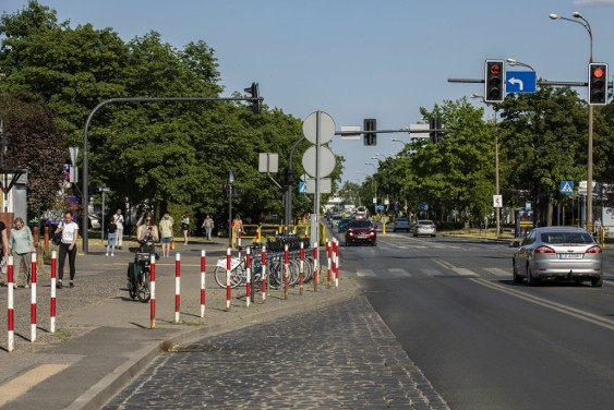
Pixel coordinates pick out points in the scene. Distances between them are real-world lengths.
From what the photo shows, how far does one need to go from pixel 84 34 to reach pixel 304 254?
37.5 meters

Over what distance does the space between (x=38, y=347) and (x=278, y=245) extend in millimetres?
12960

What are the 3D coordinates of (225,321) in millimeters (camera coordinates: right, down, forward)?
(-1223, 1737, 16625)

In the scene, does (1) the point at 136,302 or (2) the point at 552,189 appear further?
(2) the point at 552,189

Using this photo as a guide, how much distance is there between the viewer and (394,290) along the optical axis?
2539 centimetres

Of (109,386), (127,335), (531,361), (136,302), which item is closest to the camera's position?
(109,386)

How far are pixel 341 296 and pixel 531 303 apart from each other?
4.07 m

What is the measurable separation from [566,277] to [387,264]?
524 inches

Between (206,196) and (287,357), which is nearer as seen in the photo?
(287,357)

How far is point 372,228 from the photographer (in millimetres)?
64703

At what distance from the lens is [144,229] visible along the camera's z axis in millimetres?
24972

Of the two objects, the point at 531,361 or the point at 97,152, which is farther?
the point at 97,152

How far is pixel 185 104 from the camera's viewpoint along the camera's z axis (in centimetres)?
5951

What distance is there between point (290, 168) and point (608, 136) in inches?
1727

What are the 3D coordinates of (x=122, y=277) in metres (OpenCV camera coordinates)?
(-4.63, 1.82, 27.98)

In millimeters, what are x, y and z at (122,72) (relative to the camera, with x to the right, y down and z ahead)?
(-9777, -7030, 59083)

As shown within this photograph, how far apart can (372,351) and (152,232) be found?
11141 millimetres

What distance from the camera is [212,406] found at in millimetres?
9345

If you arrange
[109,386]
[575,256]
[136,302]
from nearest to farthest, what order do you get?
[109,386] < [136,302] < [575,256]

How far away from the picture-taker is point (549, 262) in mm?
26128

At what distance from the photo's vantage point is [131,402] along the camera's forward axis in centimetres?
956

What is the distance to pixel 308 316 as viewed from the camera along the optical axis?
60.9 ft

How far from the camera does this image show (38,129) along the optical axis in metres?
42.6
